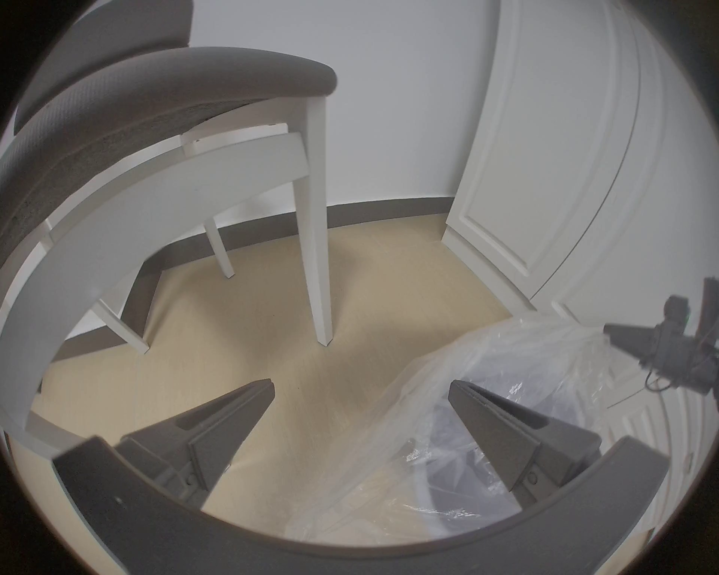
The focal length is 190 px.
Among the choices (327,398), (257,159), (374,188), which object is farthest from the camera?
(374,188)

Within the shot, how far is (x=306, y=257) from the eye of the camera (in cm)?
24.0

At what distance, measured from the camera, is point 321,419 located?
1.030 ft

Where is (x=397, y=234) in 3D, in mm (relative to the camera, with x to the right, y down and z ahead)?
(149, -211, 739)

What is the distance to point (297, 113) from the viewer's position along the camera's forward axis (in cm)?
11.7

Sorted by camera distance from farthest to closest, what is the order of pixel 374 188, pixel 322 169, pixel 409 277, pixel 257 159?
pixel 374 188 → pixel 409 277 → pixel 322 169 → pixel 257 159

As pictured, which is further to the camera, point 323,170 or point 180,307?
point 180,307

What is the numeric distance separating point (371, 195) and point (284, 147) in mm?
633

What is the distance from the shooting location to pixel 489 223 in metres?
0.505

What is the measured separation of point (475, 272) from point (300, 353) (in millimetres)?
619

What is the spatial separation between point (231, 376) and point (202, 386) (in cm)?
7.5

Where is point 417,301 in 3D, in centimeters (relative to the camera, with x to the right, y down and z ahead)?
(16.2, 3.6, 52.3)

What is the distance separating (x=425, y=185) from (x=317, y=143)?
761 millimetres

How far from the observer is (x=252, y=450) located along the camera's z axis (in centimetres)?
25.5

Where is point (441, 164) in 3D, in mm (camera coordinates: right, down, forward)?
(352, -529, 700)

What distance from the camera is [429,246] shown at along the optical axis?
0.705 m

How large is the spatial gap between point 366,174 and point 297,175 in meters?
0.570

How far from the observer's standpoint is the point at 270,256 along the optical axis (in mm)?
589

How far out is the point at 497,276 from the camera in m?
0.536

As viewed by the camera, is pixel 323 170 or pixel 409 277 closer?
pixel 323 170

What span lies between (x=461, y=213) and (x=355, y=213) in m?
0.388

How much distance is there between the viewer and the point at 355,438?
0.296 m

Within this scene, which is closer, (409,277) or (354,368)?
(354,368)
